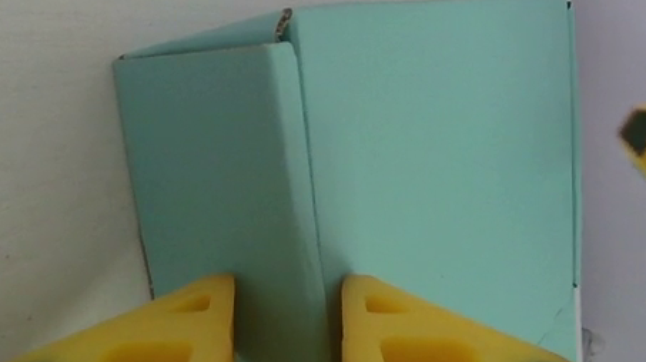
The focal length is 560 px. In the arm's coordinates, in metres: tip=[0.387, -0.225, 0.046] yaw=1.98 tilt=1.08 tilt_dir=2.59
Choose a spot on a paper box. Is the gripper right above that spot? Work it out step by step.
Paper box: at (439, 146)
Going straight down, the gripper lands at: (154, 284)
Error right in the image ≈ 0.032 m
Error up in the image ≈ 0.026 m
Image right, in the arm's axes = (cos(yaw), sin(yaw)) = (cos(1.98), sin(1.98)) = (-0.398, 0.917)
Image up, in the arm's axes = (-sin(yaw), cos(yaw)) = (-0.917, -0.398)
Move = error right * image right + error up * image up = 0.032 * (-0.398, 0.917) + 0.026 * (-0.917, -0.398) = (-0.037, 0.019) m
Goal = tip + move = (0.387, -0.225) + (-0.037, 0.019) = (0.350, -0.206) m
Length of the move = sqrt((-0.037)^2 + 0.019^2) = 0.042 m
Lined up (within 0.02 m)? 0.042 >= 0.02, so no
